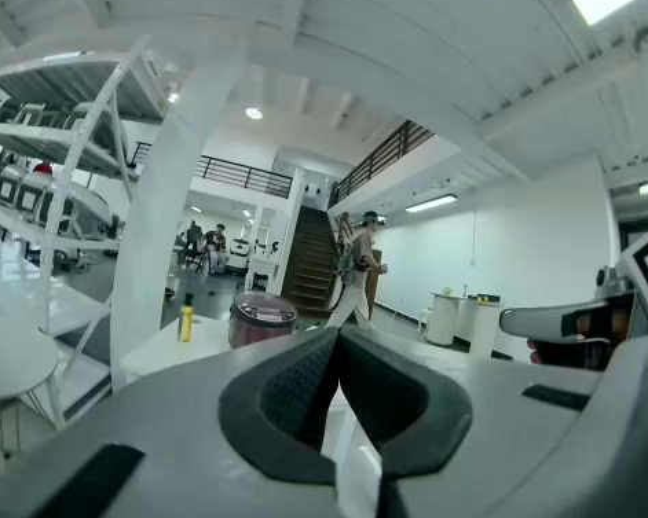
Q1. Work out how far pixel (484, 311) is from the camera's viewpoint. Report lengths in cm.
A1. 219.3 centimeters

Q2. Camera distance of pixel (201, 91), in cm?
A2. 92.3 centimeters

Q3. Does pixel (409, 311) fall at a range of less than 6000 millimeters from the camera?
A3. yes

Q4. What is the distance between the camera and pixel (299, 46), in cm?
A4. 107.0 centimeters

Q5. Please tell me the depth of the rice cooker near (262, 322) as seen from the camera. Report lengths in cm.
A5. 68.7 centimeters

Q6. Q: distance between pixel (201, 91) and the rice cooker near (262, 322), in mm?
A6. 1364 millimeters

